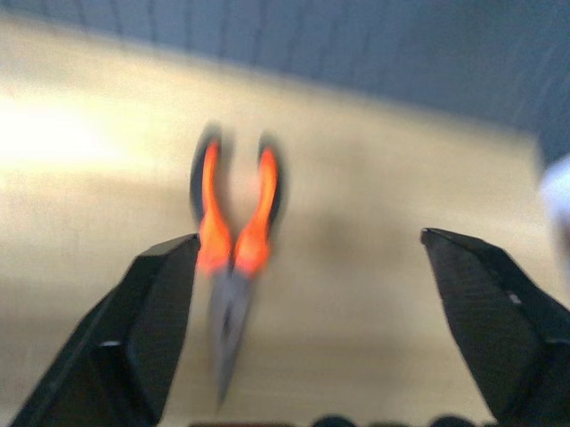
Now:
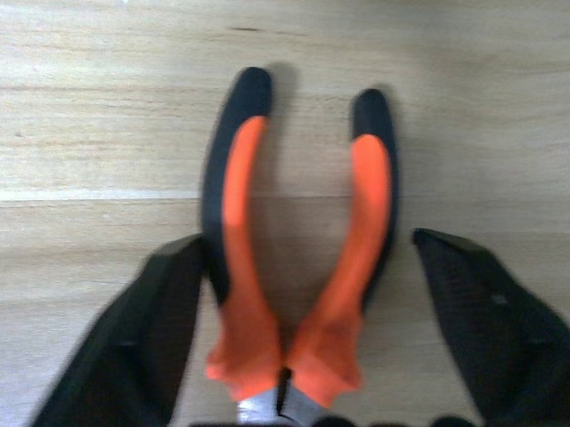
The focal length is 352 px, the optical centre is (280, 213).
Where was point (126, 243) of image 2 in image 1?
[167, 191]
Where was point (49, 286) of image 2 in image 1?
[125, 203]
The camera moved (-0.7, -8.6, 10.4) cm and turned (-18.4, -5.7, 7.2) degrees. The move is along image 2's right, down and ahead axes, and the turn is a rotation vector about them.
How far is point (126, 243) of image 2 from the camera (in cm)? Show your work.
Match in image 1: (167, 191)
Lens distortion: small
With the camera's turn undone = (167, 191) rotated by (18.4, 5.7, -7.2) degrees = (189, 87)
Parallax in y = 87 − 243 = -156 px
Pixels from centre = 87 − 213 = -126 px
Depth = (focal length × move down − pixels from centre × move ahead) ÷ parallax = (352 × (-8.6) − (-126) × 10.4) ÷ (-156) = (-3027.2 − (-1310.4)) ÷ (-156) = -1716.8 ÷ (-156) = 11.0 cm
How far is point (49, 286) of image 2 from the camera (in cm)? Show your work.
Match in image 1: (125, 203)
Lens distortion: small
With the camera's turn undone = (125, 203) rotated by (18.4, 5.7, -7.2) degrees = (151, 106)
Parallax in y = 106 − 286 = -180 px
Pixels from centre = 106 − 213 = -107 px
Depth = (focal length × move down − pixels from centre × move ahead) ÷ parallax = (352 × (-8.6) − (-107) × 10.4) ÷ (-180) = (-3027.2 − (-1112.8)) ÷ (-180) = -1914.4 ÷ (-180) = 10.6 cm
